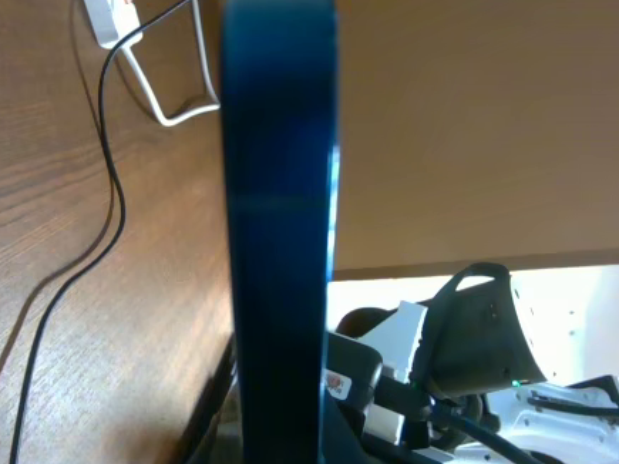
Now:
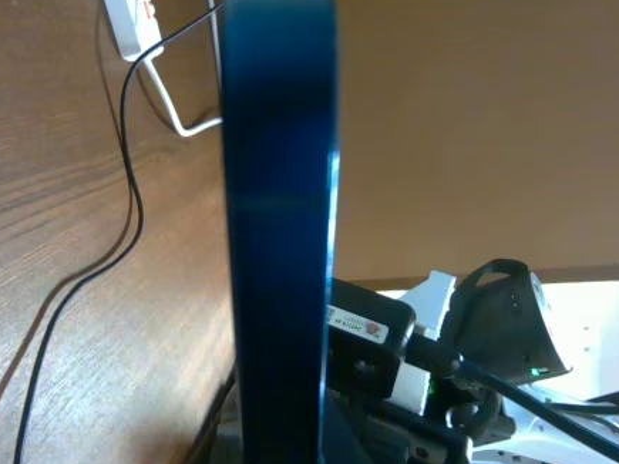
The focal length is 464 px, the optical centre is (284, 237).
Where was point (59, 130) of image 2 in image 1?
[33, 120]
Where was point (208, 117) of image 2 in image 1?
[192, 106]
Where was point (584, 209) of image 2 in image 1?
[569, 195]
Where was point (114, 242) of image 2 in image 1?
[96, 236]
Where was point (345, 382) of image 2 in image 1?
hidden
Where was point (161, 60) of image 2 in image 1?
[140, 47]
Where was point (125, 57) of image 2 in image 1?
[103, 44]
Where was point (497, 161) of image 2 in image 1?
[483, 148]
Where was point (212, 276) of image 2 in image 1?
[198, 268]
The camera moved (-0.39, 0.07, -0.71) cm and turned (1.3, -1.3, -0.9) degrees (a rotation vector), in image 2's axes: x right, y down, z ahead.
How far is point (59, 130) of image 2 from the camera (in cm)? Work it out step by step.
In image 1: (33, 120)
Lens distortion: small
Corrected for the turn = (33, 120) rotated by (-1.3, 1.3, 0.9) degrees = (50, 129)
Shift in x = 50 − 59 = -9 px, too small to triangulate
Depth ≈ 36.6 cm
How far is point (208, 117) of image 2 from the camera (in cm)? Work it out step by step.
In image 1: (192, 106)
Lens distortion: small
Corrected for the turn = (192, 106) rotated by (-1.3, 1.3, 0.9) degrees = (205, 116)
Shift in x = 205 − 208 = -3 px, too small to triangulate
Depth ≈ 66.8 cm
